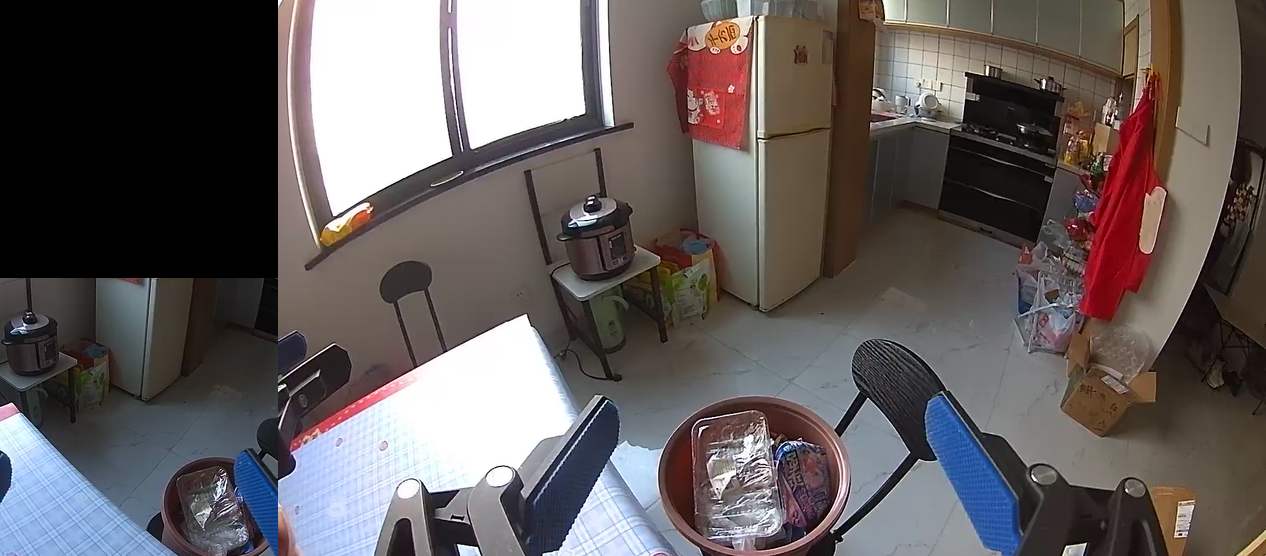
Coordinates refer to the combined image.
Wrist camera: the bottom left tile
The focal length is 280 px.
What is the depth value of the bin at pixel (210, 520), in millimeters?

around 540 mm

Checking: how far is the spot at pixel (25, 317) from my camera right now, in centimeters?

around 121.1 cm

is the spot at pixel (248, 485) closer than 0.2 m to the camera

yes

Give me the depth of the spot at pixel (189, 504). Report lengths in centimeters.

around 56.0 cm

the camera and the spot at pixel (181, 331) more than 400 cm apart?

no

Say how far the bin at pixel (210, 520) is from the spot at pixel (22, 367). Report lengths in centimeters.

around 112.6 cm

